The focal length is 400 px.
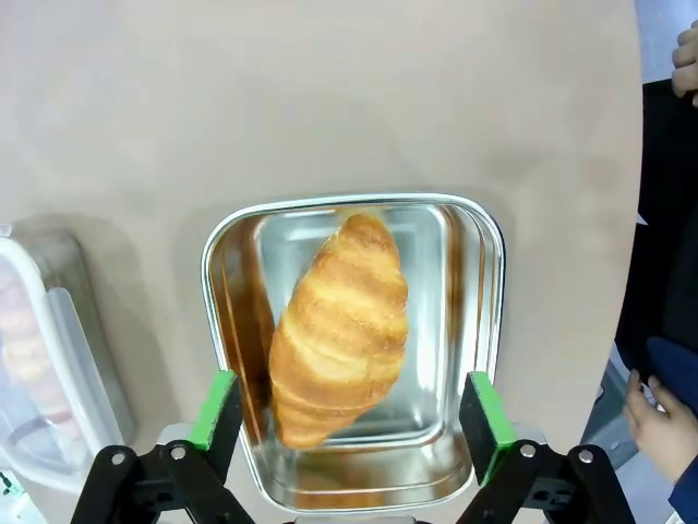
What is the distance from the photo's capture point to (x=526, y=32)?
0.568ft

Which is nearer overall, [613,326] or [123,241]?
[123,241]

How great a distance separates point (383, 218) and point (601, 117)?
14.6cm

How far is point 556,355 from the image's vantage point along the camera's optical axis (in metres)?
0.237

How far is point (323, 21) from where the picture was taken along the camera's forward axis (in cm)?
17.3

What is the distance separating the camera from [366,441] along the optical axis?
25.1cm

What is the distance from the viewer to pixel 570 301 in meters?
0.225

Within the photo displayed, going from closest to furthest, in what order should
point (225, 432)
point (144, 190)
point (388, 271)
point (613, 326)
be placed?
point (225, 432) → point (388, 271) → point (144, 190) → point (613, 326)

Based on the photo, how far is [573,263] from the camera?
216 mm

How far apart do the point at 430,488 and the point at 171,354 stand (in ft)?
0.604

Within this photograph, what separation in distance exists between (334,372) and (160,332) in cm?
12.4

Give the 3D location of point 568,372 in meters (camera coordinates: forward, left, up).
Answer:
(0.242, -0.154, -0.073)

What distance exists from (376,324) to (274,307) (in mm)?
71

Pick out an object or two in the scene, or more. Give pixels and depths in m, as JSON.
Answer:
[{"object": "golden croissant", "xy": [339, 328], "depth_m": 0.174}, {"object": "open steel container", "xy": [481, 316], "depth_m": 0.184}]

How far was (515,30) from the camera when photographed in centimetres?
17.3

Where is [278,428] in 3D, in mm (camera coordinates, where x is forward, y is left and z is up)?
(215, 42, -93)

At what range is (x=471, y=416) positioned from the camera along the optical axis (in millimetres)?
118

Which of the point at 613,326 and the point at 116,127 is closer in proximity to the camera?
the point at 116,127
